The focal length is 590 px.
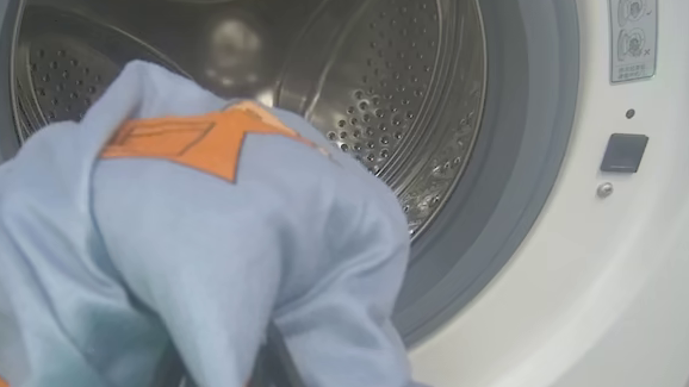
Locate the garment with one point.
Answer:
(217, 288)

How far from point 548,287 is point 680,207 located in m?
0.08

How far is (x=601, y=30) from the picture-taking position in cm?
31.8

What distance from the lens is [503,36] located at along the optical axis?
1.046 ft

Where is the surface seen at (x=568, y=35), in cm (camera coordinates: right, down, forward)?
(10.8, -7.8, 31.4)

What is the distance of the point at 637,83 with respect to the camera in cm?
33.4

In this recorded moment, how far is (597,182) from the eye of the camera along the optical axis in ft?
1.16

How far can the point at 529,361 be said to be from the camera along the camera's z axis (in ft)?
1.27

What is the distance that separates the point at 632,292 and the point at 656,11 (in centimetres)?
15.7

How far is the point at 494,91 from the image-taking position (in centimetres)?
33.7

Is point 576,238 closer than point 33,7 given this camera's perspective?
No

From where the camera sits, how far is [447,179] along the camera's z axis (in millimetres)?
359

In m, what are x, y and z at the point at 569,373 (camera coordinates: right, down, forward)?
(0.137, 0.112, 0.383)

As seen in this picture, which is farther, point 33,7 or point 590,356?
point 590,356

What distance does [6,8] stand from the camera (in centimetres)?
24.4

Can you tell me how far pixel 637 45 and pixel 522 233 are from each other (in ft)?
0.37

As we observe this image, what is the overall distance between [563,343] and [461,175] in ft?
0.41
